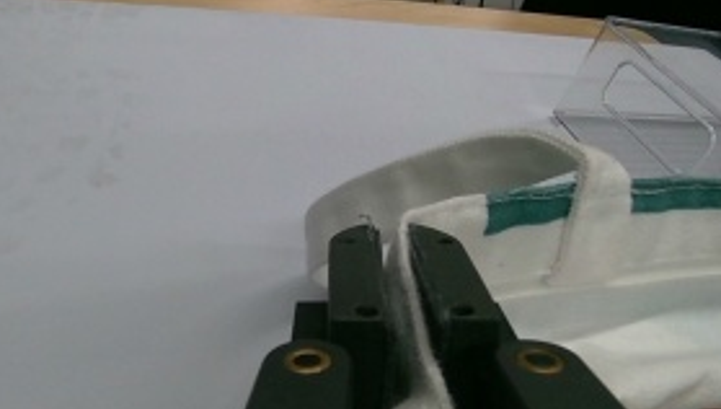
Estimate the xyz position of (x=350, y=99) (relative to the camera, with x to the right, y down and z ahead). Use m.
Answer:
(-0.007, -0.067, 0.367)

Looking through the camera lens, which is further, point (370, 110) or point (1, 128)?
point (370, 110)

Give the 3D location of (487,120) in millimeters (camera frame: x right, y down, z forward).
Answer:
(87, -58, 398)

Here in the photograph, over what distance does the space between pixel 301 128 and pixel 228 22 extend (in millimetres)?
127

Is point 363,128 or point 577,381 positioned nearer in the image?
point 577,381

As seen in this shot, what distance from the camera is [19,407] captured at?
17.0cm

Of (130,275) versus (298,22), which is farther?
(298,22)

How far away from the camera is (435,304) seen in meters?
0.087

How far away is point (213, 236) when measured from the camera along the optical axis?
24.8cm

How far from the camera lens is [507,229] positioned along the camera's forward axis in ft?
0.479

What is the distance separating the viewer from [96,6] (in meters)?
0.369

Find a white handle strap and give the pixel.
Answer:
(453, 174)

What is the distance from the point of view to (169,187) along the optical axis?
0.263 meters

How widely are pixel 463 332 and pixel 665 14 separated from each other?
1.378 m

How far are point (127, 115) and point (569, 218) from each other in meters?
0.234

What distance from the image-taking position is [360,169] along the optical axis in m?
0.315

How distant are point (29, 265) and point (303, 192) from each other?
0.129 meters

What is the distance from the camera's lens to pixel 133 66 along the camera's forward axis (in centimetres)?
32.9
